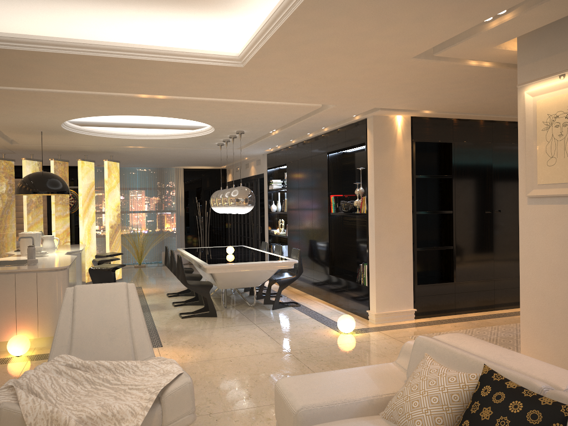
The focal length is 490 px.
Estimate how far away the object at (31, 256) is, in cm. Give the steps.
Opposite edges: (30, 245), (32, 265)
Physical size: about 23.0 cm
Apparent size = sqrt((32 - 30)^2 + (265 - 245)^2) = 20 px
Depth = focal length * physical size / apparent size = 490 * 23.0 / 20 = 563.5 cm
